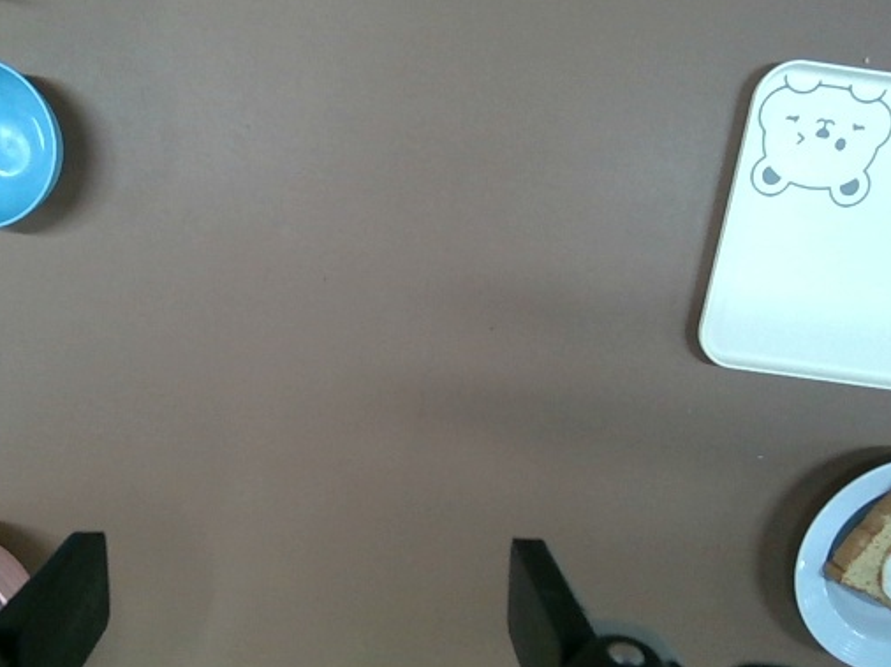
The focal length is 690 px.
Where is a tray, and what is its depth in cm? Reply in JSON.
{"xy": [810, 275], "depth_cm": 60.1}
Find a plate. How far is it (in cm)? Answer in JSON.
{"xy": [853, 627], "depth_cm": 63.6}
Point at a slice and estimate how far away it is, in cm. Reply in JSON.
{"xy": [868, 564], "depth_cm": 60.5}
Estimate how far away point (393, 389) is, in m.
0.628
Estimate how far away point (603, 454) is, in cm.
63.6
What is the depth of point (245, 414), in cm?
63.4
